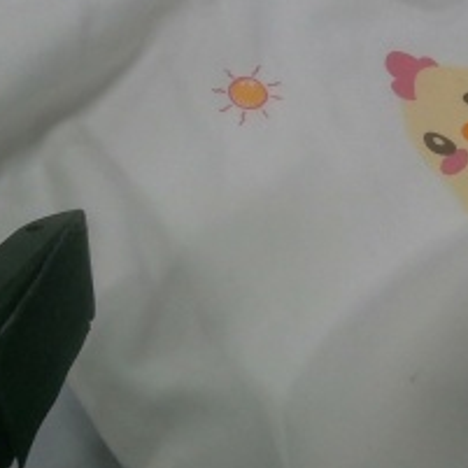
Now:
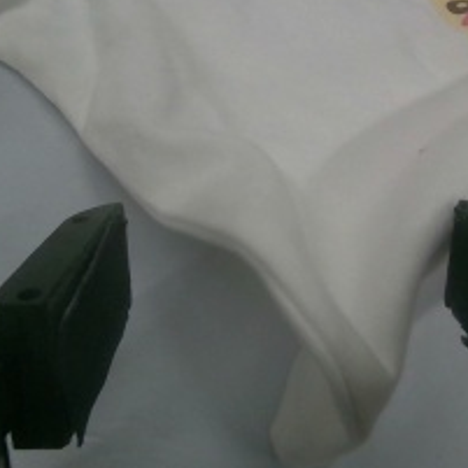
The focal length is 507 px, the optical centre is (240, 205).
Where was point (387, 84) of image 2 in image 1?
[374, 243]
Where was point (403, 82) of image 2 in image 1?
[390, 237]
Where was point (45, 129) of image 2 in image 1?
hidden
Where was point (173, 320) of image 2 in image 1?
out of view
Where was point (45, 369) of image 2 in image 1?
on the gripper
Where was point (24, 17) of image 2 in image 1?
out of view
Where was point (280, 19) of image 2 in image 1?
[258, 177]
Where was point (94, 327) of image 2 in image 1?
on the gripper
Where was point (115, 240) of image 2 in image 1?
on the gripper
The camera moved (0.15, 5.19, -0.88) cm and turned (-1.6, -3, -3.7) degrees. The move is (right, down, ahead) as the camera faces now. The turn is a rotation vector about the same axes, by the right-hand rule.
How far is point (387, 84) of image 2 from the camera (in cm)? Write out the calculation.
In image 1: (374, 243)
Lens distortion: small
With the camera's turn undone = (374, 243) rotated by (1.6, 3, 3.7) degrees = (400, 239)
Shift in y = 239 - 84 = 155 px
Pixels from centre = 239 - 205 = 34 px
Depth = (focal length × move down - pixels from centre × move ahead) / shift = (507 × 5.19 - 34 × (-0.88)) / 155 = (2631.33 - (-29.92)) / 155 = 2661.25 / 155 = 17.2 cm
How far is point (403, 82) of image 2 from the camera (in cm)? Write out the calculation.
In image 1: (390, 237)
Lens distortion: small
With the camera's turn undone = (390, 237) rotated by (1.6, 3, 3.7) degrees = (417, 234)
Shift in y = 234 - 82 = 152 px
Pixels from centre = 234 - 205 = 29 px
Depth = (focal length × move down - pixels from centre × move ahead) / shift = (507 × 5.19 - 29 × (-0.88)) / 152 = (2631.33 - (-25.52)) / 152 = 2656.85 / 152 = 17.5 cm
